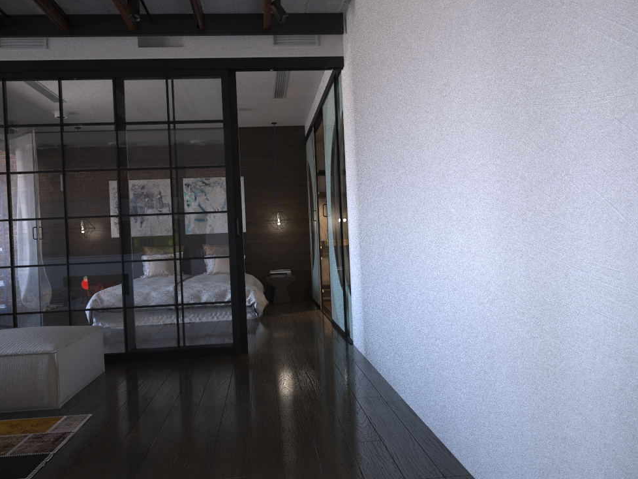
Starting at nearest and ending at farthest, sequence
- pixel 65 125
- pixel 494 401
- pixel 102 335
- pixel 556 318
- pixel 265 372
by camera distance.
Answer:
pixel 556 318 → pixel 494 401 → pixel 265 372 → pixel 102 335 → pixel 65 125

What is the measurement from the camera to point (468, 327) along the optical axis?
2.16m

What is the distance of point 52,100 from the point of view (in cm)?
466

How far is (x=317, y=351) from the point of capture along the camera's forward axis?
15.7 feet

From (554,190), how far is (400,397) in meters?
2.09

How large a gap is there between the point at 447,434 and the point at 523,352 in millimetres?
913

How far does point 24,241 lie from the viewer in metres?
4.63

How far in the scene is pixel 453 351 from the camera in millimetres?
2352

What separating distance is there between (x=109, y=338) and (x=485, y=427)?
11.5 feet

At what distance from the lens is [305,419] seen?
117 inches

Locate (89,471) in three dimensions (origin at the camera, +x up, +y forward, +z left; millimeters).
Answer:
(-965, 2404, 957)

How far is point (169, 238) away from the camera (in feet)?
15.6

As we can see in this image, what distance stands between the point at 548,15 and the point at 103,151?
3976 millimetres

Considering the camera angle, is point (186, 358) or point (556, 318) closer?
point (556, 318)

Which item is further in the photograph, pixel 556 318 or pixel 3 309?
pixel 3 309

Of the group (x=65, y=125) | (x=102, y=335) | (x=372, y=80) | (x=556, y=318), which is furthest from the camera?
(x=65, y=125)

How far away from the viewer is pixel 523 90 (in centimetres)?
164

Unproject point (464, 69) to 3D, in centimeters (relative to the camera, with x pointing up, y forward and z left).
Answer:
(61, 209, -52)

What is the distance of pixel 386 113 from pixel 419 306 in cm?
119

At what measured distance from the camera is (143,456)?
2.55 m

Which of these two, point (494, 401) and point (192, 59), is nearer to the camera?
point (494, 401)

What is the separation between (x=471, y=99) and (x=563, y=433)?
113 centimetres

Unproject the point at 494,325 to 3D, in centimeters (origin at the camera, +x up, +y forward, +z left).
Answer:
(-28, 191, -58)
